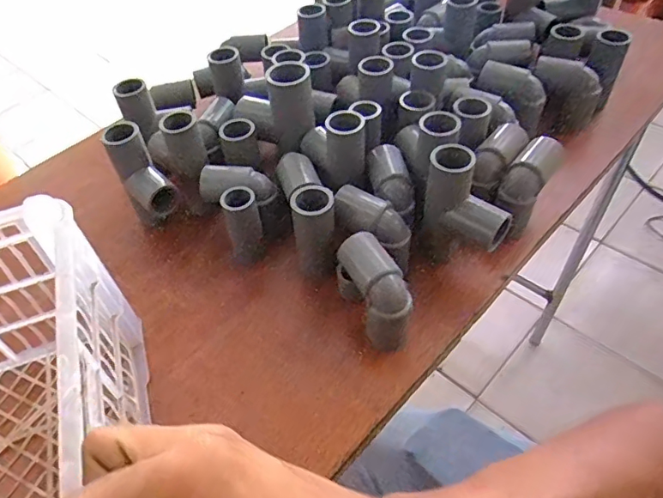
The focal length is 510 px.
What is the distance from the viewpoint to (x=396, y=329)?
39.8 centimetres

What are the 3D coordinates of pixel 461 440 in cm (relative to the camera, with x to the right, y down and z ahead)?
(14.0, 20.8, 55.8)

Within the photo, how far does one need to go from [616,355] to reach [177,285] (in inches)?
42.60

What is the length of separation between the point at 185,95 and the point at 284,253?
0.804 ft

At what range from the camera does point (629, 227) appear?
1427mm

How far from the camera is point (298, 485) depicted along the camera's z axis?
0.594 ft

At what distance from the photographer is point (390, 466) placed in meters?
0.599

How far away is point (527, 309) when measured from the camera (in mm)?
1273

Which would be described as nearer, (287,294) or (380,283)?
(380,283)

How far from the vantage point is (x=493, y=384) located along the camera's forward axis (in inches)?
44.12

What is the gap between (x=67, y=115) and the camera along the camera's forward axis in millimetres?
1973

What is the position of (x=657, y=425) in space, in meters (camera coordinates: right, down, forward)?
(0.186, 0.101, 0.300)

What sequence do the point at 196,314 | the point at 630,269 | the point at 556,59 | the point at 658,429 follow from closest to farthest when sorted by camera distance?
the point at 658,429 → the point at 196,314 → the point at 556,59 → the point at 630,269

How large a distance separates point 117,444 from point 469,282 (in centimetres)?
31.2

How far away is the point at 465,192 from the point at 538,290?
2.490ft

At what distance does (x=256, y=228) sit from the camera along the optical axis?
44.1 cm

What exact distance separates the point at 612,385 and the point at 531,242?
0.855 meters

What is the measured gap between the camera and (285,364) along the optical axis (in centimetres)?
39.0

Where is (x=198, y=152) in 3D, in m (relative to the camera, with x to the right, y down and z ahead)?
(-0.125, -0.091, 0.471)

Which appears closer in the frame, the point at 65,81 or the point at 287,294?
the point at 287,294

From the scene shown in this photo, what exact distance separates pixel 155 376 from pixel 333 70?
0.367m

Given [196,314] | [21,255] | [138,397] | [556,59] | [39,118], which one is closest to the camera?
[21,255]

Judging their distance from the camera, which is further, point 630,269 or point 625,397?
point 630,269
